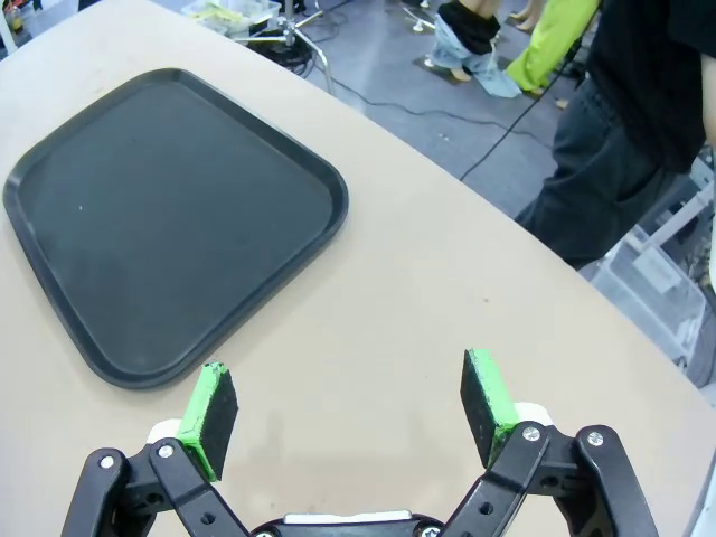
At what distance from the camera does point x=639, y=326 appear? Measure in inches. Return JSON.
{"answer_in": 49.9}
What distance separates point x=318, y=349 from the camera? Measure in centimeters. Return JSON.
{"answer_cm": 28.8}
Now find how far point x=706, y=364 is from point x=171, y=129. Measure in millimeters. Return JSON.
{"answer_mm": 1970}
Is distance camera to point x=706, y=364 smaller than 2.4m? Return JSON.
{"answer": true}
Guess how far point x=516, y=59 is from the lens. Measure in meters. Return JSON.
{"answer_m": 1.799}
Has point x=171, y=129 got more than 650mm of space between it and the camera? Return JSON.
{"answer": false}
